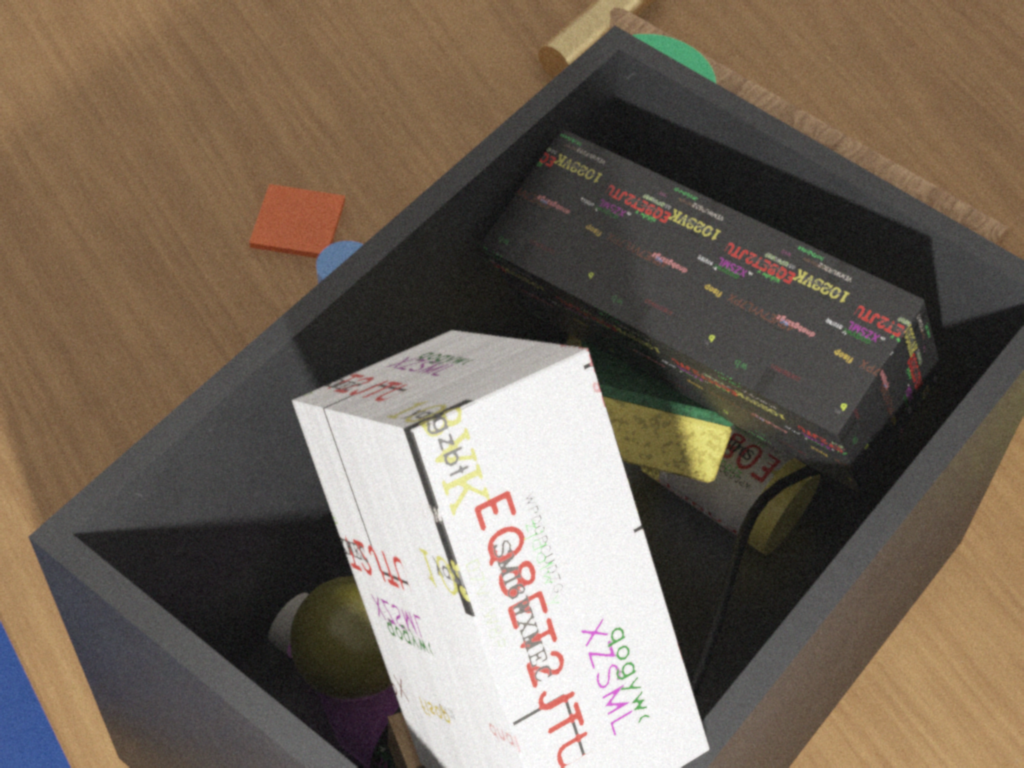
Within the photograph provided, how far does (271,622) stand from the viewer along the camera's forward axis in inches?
34.35

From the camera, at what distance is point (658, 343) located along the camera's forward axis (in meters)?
0.756

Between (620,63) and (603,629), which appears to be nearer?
(603,629)

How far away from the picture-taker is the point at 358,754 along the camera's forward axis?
80.7 centimetres

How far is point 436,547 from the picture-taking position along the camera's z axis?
0.570 m

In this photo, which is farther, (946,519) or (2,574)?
(2,574)

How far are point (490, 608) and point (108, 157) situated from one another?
0.602 m

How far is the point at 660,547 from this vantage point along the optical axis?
917 millimetres

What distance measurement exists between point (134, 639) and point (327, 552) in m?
0.229

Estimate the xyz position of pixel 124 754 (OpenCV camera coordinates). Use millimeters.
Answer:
(-189, 181, 826)

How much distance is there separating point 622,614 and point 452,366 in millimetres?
107

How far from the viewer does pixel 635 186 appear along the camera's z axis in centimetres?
78.6

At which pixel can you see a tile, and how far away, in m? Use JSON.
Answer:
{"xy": [297, 221], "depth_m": 1.040}

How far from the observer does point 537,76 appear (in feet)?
3.688

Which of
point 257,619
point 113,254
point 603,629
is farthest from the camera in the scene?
point 113,254

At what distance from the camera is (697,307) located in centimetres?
75.1

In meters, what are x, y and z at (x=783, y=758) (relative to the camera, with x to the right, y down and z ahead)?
(0.129, 0.178, 0.806)

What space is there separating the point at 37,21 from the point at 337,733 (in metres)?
0.577
